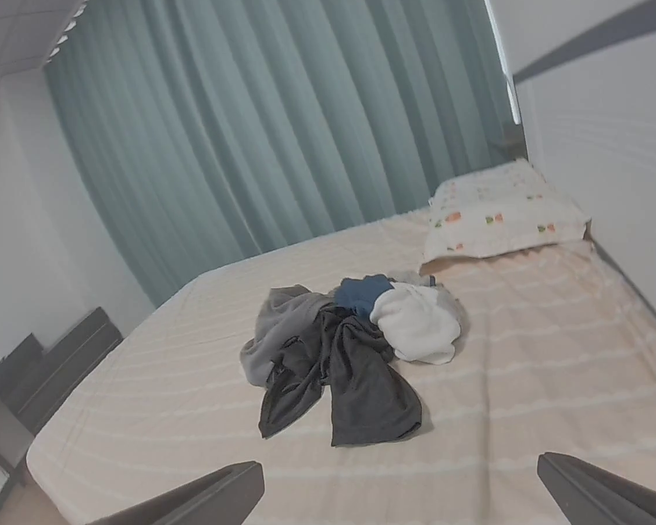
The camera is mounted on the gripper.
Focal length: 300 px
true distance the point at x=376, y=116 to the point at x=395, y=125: 0.1 m
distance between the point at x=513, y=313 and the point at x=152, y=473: 0.8 m
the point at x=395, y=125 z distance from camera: 1.5 m
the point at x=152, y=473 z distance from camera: 0.5 m
